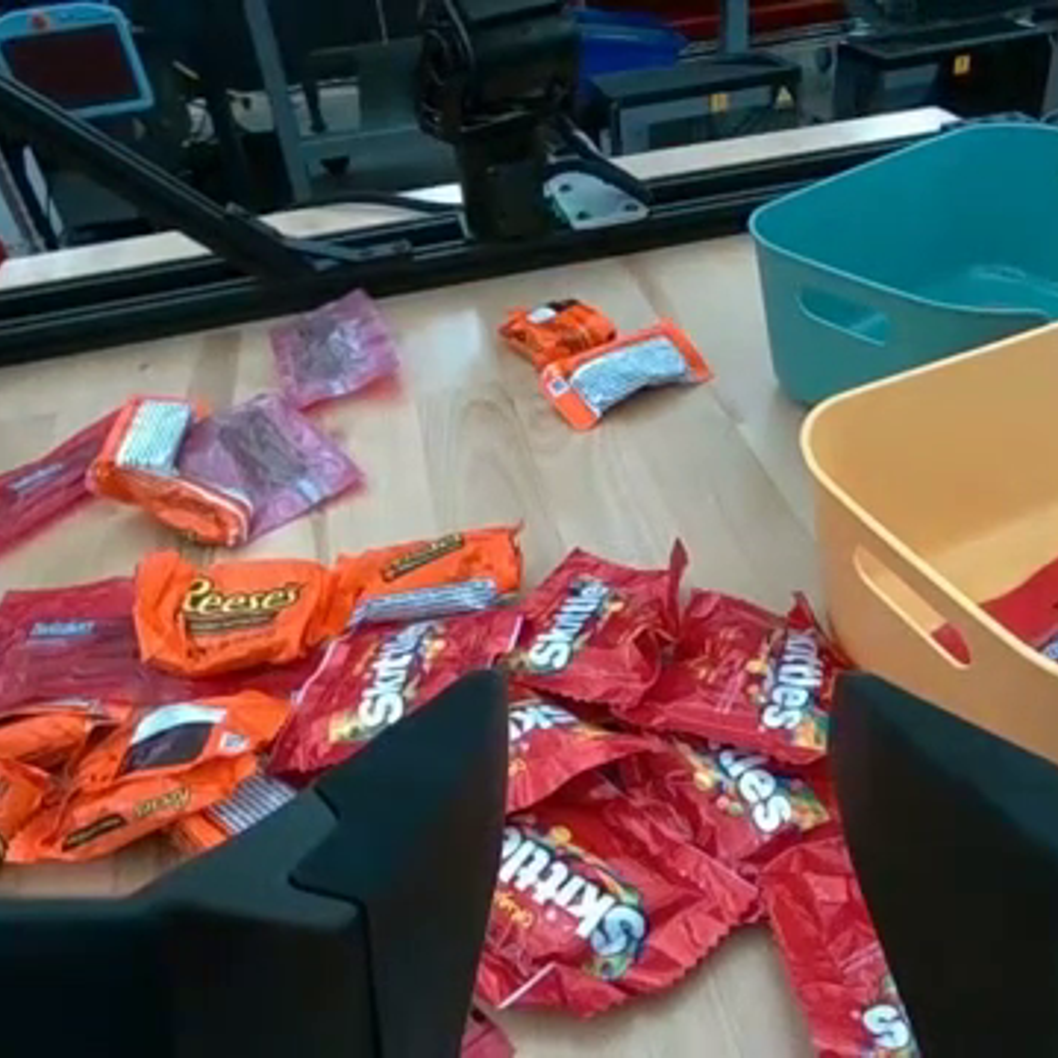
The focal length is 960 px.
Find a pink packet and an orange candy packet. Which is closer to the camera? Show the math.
Pink packet: at (333, 351), depth: about 53.0 cm
Orange candy packet: at (230, 615), depth: about 34.3 cm
Compare the depths: 34.3 < 53.0
Closer to the camera: orange candy packet
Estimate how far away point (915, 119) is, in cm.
77.3
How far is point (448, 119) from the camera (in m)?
0.530
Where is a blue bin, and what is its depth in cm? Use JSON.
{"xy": [947, 248], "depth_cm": 52.0}
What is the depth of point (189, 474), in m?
0.437
